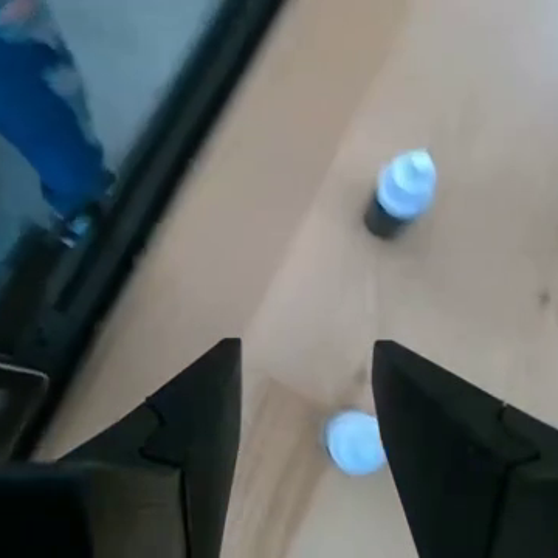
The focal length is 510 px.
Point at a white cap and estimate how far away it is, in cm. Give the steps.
Location: (352, 436)
Edge pixels: (346, 411), (360, 474)
Size in pixels = sqrt((360 - 346)**2 + (474 - 411)**2) = 65 px
Actual size ~ 1.8 cm
Depth = focal length * actual size / size in pixels = 510 * 1.8 / 65 = 14.1 cm
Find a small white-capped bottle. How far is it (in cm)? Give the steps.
Location: (408, 179)
Edge pixels: (381, 173), (421, 213)
Size in pixels = sqrt((421 - 381)**2 + (213 - 173)**2) = 57 px
Actual size ~ 1.9 cm
Depth = focal length * actual size / size in pixels = 510 * 1.9 / 57 = 17.0 cm
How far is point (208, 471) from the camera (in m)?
0.07
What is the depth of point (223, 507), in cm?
8.6
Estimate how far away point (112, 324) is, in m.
0.20
